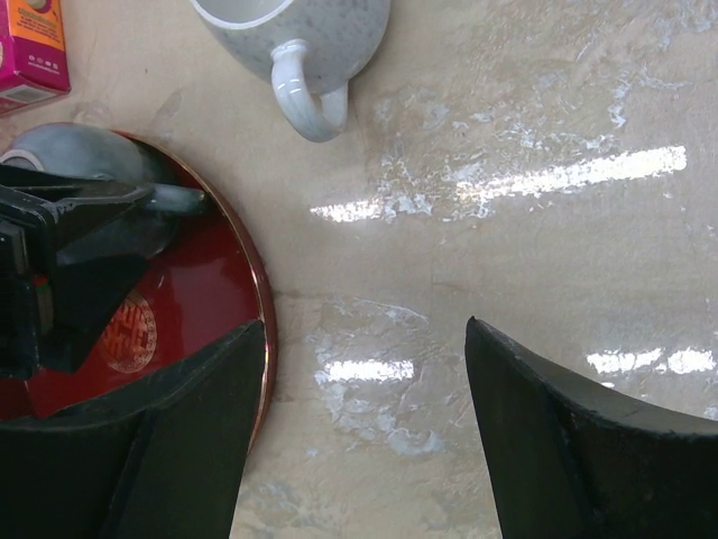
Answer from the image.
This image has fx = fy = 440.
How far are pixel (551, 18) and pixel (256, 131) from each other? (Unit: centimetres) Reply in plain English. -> The distance separating pixel (551, 18) and pixel (256, 131) is roughly 19.0 centimetres.
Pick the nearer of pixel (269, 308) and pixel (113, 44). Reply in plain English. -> Of pixel (269, 308) and pixel (113, 44), the camera is closer to pixel (269, 308).
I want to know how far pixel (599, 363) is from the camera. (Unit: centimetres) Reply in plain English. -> Relative to the camera, pixel (599, 363) sits at a depth of 23.5 centimetres.
